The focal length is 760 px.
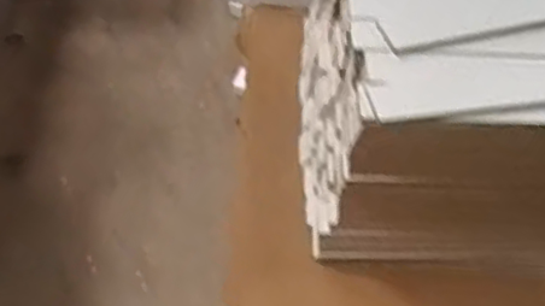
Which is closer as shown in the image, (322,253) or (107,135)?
(322,253)

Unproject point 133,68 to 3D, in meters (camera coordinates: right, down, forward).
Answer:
(-0.389, -0.235, 2.228)

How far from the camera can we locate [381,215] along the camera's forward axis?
4.819ft

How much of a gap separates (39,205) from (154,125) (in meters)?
0.364

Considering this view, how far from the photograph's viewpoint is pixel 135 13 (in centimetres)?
238.0

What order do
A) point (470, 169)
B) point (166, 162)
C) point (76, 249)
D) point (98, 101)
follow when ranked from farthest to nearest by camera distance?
point (98, 101)
point (166, 162)
point (76, 249)
point (470, 169)

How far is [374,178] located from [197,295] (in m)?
0.480

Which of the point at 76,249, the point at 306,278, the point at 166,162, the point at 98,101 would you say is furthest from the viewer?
the point at 98,101

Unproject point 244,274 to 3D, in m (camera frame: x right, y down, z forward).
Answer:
(-0.060, 0.260, 1.625)

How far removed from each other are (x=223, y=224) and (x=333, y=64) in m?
0.434

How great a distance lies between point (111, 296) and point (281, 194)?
1.429 ft

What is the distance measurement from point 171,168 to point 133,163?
0.376ft

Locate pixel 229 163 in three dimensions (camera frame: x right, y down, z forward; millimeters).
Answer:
(-104, 28, 1917)

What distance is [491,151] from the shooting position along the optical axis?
1361 mm

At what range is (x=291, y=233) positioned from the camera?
5.449 feet

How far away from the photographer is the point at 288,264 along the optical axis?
1.610 meters

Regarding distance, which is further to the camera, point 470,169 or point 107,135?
point 107,135

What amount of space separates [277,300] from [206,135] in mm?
589

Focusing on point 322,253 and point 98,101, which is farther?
point 98,101

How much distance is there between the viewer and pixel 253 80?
2.015 meters

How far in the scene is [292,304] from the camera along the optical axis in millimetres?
1564

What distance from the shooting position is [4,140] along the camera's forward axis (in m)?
2.115

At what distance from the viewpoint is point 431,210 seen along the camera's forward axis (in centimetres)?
144.1
